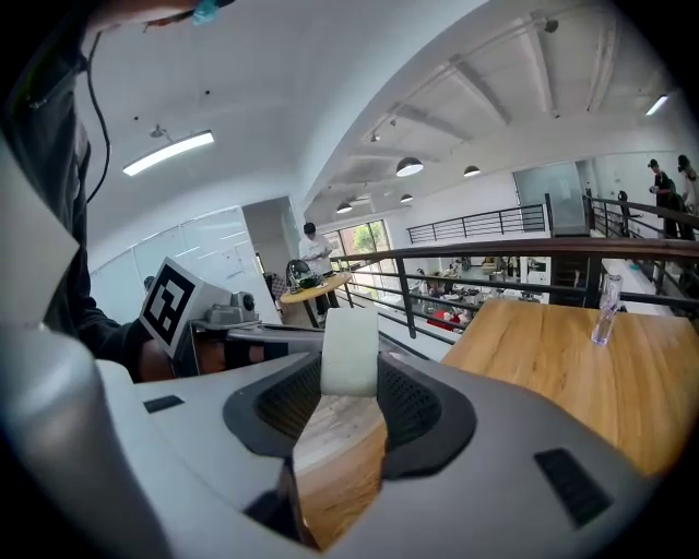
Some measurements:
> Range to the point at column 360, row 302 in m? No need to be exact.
Approximately 2.6 m.
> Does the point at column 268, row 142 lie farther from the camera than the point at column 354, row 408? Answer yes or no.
Yes.
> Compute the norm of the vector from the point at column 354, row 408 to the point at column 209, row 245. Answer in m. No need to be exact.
Approximately 3.0 m.
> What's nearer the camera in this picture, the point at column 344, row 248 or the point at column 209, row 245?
The point at column 209, row 245.
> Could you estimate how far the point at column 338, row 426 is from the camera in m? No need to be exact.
Approximately 0.9 m.
